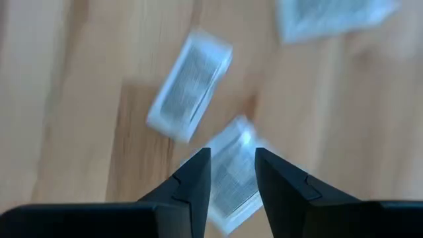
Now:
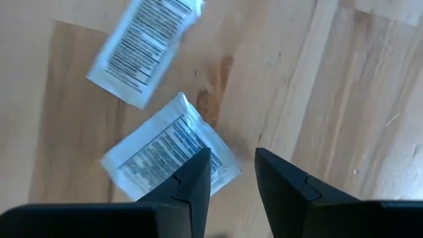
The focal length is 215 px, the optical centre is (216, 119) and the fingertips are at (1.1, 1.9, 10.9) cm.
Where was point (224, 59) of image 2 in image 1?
[250, 96]
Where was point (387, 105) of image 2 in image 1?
[397, 126]
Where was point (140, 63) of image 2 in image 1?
[185, 105]
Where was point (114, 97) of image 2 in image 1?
[166, 138]
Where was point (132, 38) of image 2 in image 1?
[179, 85]
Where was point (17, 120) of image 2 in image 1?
[95, 157]
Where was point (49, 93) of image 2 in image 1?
[118, 135]
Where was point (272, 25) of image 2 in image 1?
[288, 66]
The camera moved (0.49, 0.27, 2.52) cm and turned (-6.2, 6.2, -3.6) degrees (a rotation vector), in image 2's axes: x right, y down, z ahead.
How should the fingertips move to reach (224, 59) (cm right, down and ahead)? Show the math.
Match in image 1: (250, 96)
Lens distortion: small
Corrected for the turn = (250, 96) rotated by (6.2, -6.2, 3.6) degrees = (229, 74)
Disparity in y = 74 − 59 = 15 px
Pixels from centre = 74 − 119 = -45 px
Depth = (focal length × move down − pixels from centre × move ahead) ÷ disparity = (215 × 0.27 − (-45) × 2.52) ÷ 15 = (58.05 − (-113.4)) ÷ 15 = 171.45 ÷ 15 = 11.4 cm
Right of the camera = (x − centre x) × depth ÷ focal length = (224 − 216) × 11.4 ÷ 215 = 0.4 cm
Down from the camera = (y − centre y) × depth ÷ focal length = (59 − 119) × 11.4 ÷ 215 = -3.2 cm
From the fingertips = (right, down, depth) − fingertips = (0.4, -3.2, 11.4) − (1.1, 1.9, 10.9) = (-0.7, -5.1, 0.5) cm
Would the fingertips close on that exact spot? no
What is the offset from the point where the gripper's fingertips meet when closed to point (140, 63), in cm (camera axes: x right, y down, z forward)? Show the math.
Match in image 1: (185, 105)
Lens distortion: small
Corrected for the turn = (185, 105) rotated by (6.2, -6.2, 3.6) degrees = (162, 78)
Disparity in x = 162 − 140 = 22 px
Pixels from centre = 162 − 216 = -54 px
Depth = (focal length × move right − pixels from centre × move ahead) ÷ disparity = (215 × 0.49 − (-54) × 2.52) ÷ 22 = (105.35 − (-136.08)) ÷ 22 = 241.43 ÷ 22 = 11.0 cm
Right of the camera = (x − centre x) × depth ÷ focal length = (140 − 216) × 11.0 ÷ 215 = -3.9 cm
Down from the camera = (y − centre y) × depth ÷ focal length = (63 − 119) × 11.0 ÷ 215 = -2.9 cm
From the fingertips = (right, down, depth) − fingertips = (-3.9, -2.9, 11.0) − (1.1, 1.9, 10.9) = (-5.0, -4.8, 0.1) cm
Would the fingertips close on that exact spot? no
